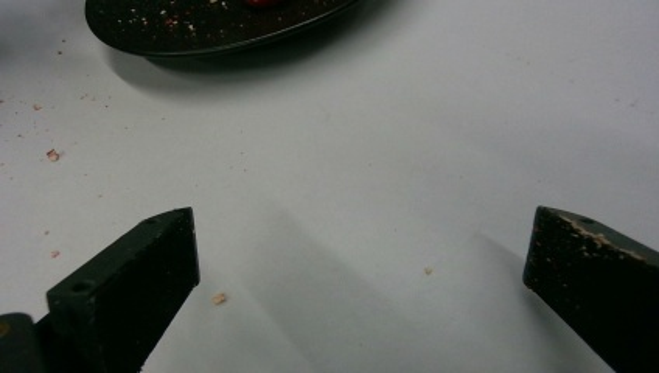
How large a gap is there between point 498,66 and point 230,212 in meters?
0.130

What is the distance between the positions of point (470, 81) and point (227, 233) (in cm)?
11.9

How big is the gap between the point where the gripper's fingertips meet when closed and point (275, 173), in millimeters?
40

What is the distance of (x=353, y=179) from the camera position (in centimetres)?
12.9

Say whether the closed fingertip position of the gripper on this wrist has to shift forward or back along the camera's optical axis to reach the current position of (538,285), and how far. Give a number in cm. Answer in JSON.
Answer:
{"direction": "back", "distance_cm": 2.5}

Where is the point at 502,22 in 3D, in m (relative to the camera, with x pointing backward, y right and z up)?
(-0.163, 0.085, 0.080)

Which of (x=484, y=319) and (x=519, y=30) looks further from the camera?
(x=519, y=30)

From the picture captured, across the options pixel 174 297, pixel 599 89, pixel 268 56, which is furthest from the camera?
pixel 268 56

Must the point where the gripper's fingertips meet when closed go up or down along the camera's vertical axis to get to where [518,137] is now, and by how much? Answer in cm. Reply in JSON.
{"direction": "up", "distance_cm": 2.5}

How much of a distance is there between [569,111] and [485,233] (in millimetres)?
64

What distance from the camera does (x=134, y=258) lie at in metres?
0.064

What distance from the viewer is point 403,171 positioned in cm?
12.7

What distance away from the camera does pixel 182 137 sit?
15.7 cm

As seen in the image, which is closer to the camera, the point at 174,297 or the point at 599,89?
the point at 174,297

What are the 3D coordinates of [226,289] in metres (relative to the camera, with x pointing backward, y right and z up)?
(-0.113, -0.034, -0.035)

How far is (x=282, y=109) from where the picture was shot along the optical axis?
6.15 inches

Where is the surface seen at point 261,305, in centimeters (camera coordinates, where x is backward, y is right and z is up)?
(-10.8, -2.1, -3.8)

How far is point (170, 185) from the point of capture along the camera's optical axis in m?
0.142

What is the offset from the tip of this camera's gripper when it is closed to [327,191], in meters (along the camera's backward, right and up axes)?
(-0.016, -0.009, 0.004)

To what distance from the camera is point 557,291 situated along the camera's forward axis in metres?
0.074

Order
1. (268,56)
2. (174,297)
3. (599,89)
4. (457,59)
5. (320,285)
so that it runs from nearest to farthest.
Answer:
(174,297)
(320,285)
(599,89)
(457,59)
(268,56)

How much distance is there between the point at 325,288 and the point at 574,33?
0.157 m

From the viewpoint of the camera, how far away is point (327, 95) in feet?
0.512

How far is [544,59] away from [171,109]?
175mm

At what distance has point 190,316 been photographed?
0.362 ft

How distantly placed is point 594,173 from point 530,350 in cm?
6.5
